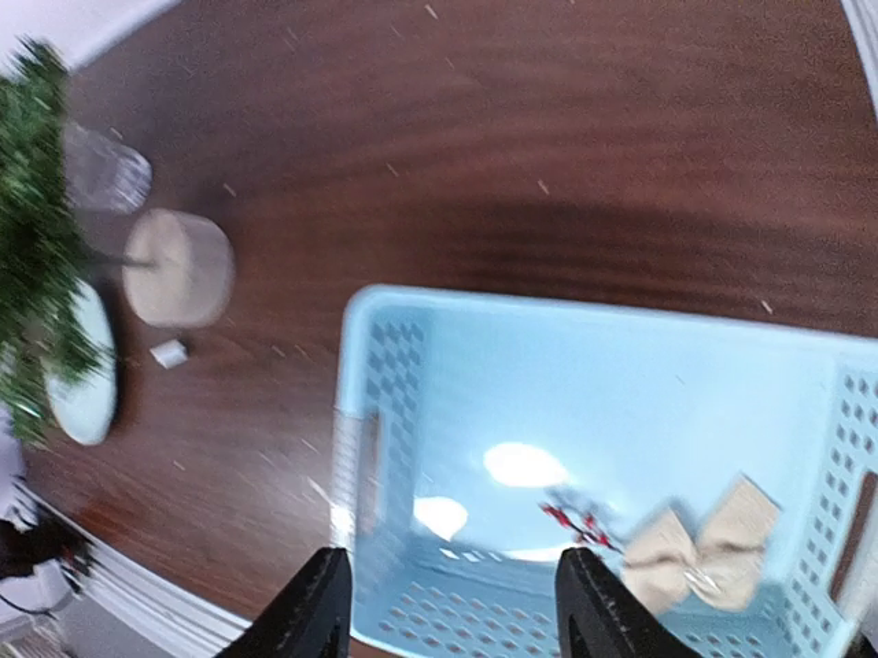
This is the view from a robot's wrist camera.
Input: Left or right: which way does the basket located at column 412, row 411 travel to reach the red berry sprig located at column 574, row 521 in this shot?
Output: Right.
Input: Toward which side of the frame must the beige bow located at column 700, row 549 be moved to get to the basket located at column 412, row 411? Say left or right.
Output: Left.
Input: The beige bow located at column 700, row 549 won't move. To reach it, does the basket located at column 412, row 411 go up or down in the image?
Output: Down.
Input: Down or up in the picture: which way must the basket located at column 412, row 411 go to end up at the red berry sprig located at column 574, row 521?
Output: Down.
